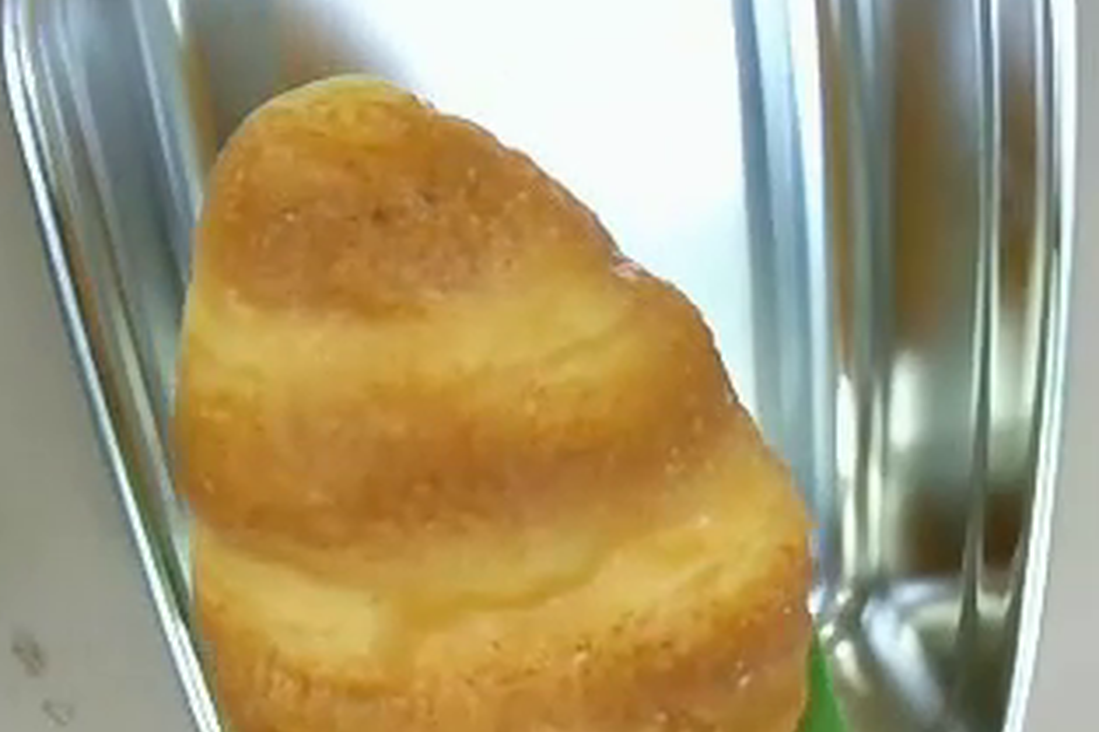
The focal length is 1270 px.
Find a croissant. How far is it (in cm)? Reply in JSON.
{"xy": [484, 611], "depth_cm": 9.8}
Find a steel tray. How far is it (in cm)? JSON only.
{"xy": [915, 190], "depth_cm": 18.9}
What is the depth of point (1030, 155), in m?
0.154
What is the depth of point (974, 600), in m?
0.195
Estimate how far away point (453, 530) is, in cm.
9.6
